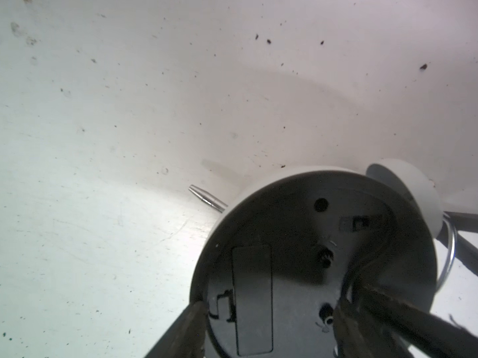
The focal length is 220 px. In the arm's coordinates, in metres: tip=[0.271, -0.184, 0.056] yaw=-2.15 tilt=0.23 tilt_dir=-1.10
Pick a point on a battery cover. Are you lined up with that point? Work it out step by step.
Battery cover: at (252, 297)
Spot straight below the gripper: (269, 302)
Gap right in the image ≈ -0.007 m
Gap up in the image ≈ 0.003 m
Image right, in the arm's axes = (cos(yaw), sin(yaw)) = (cos(-2.15), sin(-2.15)) = (-0.547, -0.837)
Image up, in the arm's axes = (-sin(yaw), cos(yaw)) = (0.837, -0.547)
Move = gap right × image right + gap up × image up = -0.007 × (-0.547, -0.837) + 0.003 × (0.837, -0.547) = (0.006, 0.004) m
Goal = tip + move = (0.271, -0.184) + (0.006, 0.004) = (0.277, -0.180) m
Length of the move = √(0.006² + 0.004²) = 0.007 m
Lined up (within 0.02 m)? 0.007 < 0.02, so yes
